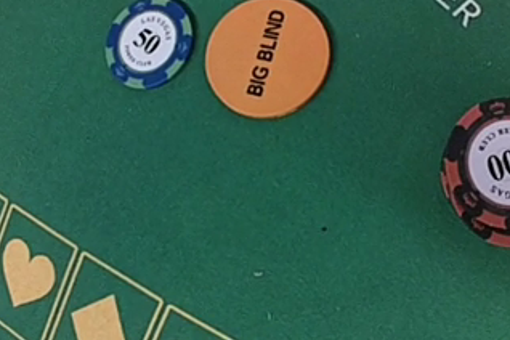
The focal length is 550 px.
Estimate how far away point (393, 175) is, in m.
0.198
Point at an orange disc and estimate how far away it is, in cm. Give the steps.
Position in the image: (268, 52)
Edge pixels: (207, 57), (329, 57)
Size in the image = 329 − 207 = 122 px
Actual size ≈ 4.8 cm
Depth = focal length × actual size ÷ size in the image = 550 × 4.8 ÷ 122 = 21.6 cm
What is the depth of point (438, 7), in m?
0.195
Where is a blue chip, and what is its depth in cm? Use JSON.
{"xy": [151, 39], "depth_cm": 21.3}
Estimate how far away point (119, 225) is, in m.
0.218
